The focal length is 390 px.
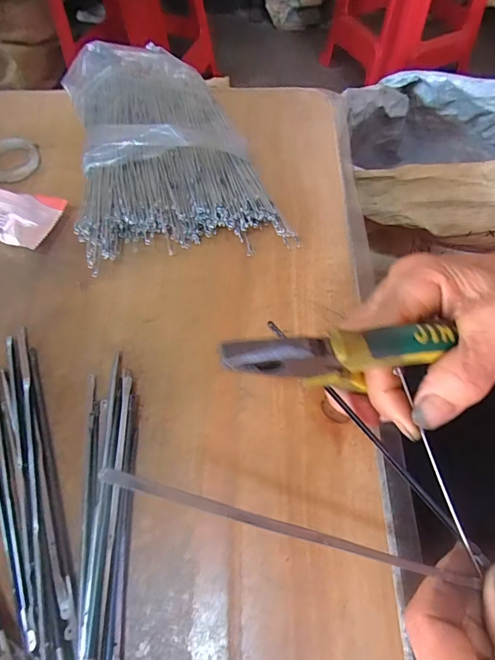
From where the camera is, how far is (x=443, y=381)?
0.168 metres

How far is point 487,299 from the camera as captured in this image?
0.556ft

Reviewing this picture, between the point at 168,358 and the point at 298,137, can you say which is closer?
the point at 168,358

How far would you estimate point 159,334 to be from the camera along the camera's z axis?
0.920ft

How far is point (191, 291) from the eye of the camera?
0.297m

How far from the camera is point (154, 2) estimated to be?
3.679 feet

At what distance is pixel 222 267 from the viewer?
306mm

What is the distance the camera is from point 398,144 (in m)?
0.697

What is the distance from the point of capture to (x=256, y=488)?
0.228 metres

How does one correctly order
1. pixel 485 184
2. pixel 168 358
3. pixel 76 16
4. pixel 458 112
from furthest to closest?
pixel 76 16 > pixel 458 112 > pixel 485 184 > pixel 168 358

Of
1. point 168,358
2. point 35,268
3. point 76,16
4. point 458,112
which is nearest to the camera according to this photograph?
point 168,358

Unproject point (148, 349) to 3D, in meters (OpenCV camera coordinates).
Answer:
(-0.068, 0.014, 0.274)

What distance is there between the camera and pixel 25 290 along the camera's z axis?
29.9cm

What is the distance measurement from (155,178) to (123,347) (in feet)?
0.477

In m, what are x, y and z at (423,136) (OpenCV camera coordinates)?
(0.308, -0.339, 0.692)

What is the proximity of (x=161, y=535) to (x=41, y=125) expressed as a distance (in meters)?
0.394

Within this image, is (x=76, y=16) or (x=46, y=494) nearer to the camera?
(x=46, y=494)

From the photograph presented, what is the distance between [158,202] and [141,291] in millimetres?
74

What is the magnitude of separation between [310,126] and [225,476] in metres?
0.332

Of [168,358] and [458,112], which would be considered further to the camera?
[458,112]

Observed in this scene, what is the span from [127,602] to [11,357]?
0.170 m

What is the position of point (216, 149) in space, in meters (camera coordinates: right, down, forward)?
(-0.026, -0.149, 0.330)

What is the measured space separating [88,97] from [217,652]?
16.70 inches
